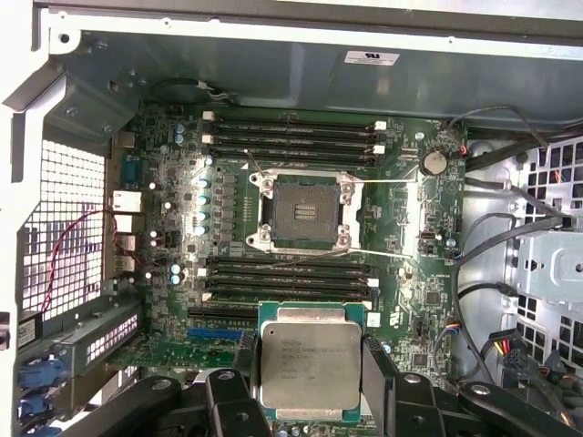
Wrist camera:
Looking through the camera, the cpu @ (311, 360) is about 0.15 m away.
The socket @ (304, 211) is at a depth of 0.32 m.
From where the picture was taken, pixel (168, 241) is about 0.32 m away.
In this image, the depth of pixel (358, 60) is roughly 0.22 m.
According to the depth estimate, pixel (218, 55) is 0.23 m from the camera.
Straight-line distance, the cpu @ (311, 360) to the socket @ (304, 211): 0.19 m.
